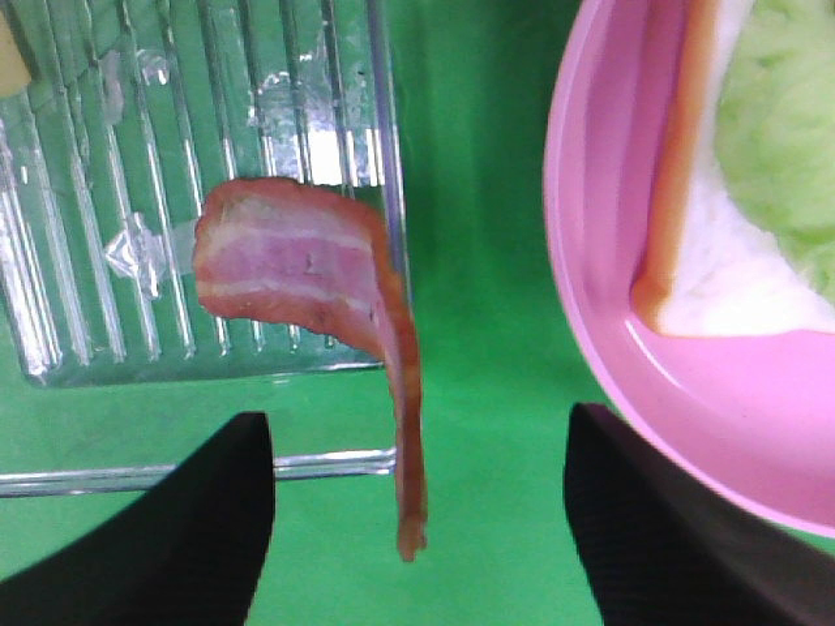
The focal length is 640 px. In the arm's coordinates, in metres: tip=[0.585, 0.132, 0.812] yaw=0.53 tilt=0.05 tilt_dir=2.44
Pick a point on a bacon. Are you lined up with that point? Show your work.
Bacon: at (288, 253)
Where the gripper would land: (414, 453)
Error right in the image ≈ -0.037 m
Error up in the image ≈ 0.017 m
Image right, in the arm's axes = (cos(yaw), sin(yaw)) = (cos(0.53), sin(0.53)) = (0.863, 0.506)
Image up, in the arm's axes = (-sin(yaw), cos(yaw)) = (-0.506, 0.863)
Move = error right · image right + error up · image up = -0.037 · (0.863, 0.506) + 0.017 · (-0.506, 0.863) = (-0.041, -0.004) m
Goal = tip + move = (0.585, 0.132) + (-0.041, -0.004) = (0.544, 0.128) m
Length of the move = √((-0.041)² + (-0.004)²) = 0.041 m
Lined up (within 0.02 m)? 0.041 ≥ 0.02, so no
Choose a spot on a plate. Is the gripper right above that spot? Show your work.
Plate: at (740, 410)
Where the gripper would land: (414, 453)
Error right in the image ≈ 0.098 m
Error up in the image ≈ -0.027 m (measured in the arm's xy plane; from this camera angle, the point appears above the landing spot)
Image right, in the arm's axes = (cos(yaw), sin(yaw)) = (cos(0.53), sin(0.53)) = (0.863, 0.506)
Image up, in the arm's axes = (-sin(yaw), cos(yaw)) = (-0.506, 0.863)
Move = error right · image right + error up · image up = 0.098 · (0.863, 0.506) + (-0.027) · (-0.506, 0.863) = (0.098, 0.026) m
Goal = tip + move = (0.585, 0.132) + (0.098, 0.026) = (0.683, 0.158) m
Length of the move = √(0.098² + 0.026²) = 0.101 m
Lined up (within 0.02 m)? 0.101 ≥ 0.02, so no
